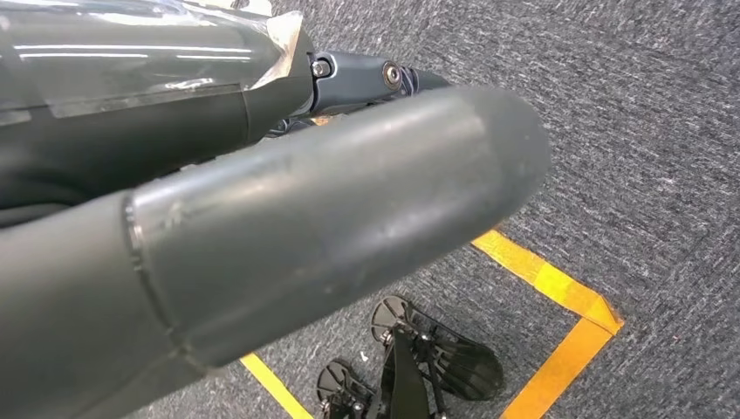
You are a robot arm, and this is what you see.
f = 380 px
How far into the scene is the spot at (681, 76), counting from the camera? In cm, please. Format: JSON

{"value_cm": 19.0}

